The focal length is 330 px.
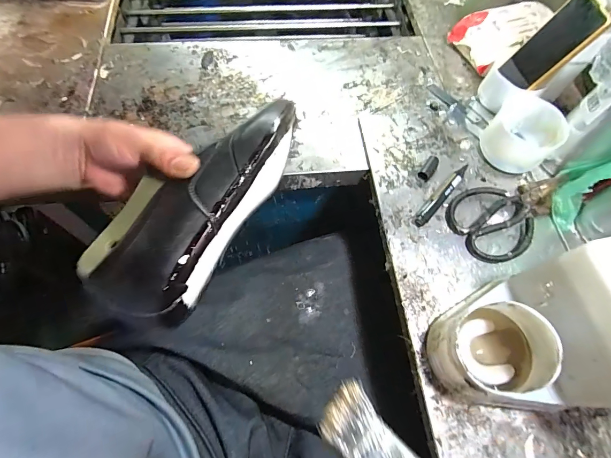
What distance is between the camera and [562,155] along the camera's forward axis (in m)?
0.49

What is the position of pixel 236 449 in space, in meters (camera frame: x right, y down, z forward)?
(-0.077, 0.248, 0.376)

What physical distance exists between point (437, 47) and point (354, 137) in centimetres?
27.8

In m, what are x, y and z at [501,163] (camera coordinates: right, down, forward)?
(0.280, -0.094, 0.478)

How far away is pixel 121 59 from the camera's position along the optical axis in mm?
580

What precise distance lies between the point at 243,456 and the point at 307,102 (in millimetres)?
499

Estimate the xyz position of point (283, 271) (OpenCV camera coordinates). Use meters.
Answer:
(-0.035, 0.067, 0.525)

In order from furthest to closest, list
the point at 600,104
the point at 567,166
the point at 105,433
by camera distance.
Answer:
the point at 567,166 > the point at 600,104 > the point at 105,433

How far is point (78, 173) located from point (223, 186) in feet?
0.47

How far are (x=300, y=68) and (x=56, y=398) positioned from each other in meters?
0.55

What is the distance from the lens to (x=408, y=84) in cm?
58.0

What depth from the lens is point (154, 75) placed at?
1.835ft

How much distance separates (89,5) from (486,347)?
87.4 centimetres

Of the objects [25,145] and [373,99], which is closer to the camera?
[25,145]

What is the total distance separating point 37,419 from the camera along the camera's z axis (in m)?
0.23

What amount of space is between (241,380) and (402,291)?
0.754 ft

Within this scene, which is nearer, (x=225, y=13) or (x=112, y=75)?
(x=112, y=75)

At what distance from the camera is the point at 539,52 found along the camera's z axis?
493 millimetres

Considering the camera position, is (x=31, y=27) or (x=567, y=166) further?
(x=31, y=27)

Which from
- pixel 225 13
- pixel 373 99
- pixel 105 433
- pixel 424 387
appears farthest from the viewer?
pixel 225 13

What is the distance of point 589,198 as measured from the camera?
46.2 centimetres

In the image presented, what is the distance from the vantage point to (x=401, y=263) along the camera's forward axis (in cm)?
43.1

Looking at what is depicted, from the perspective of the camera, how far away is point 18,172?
0.30 m
